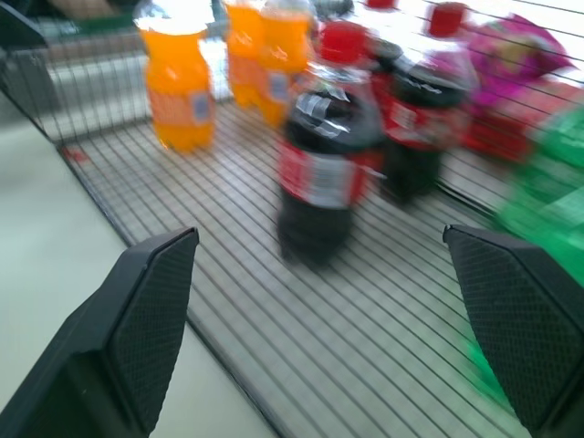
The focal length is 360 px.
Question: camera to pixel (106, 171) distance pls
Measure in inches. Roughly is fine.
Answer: about 14 in

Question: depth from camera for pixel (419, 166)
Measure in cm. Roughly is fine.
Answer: about 32 cm

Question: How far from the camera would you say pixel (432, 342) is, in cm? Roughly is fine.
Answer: about 24 cm

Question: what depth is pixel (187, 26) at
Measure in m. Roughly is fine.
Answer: about 0.33 m

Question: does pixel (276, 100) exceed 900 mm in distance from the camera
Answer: no

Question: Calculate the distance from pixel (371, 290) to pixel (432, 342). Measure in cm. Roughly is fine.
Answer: about 5 cm

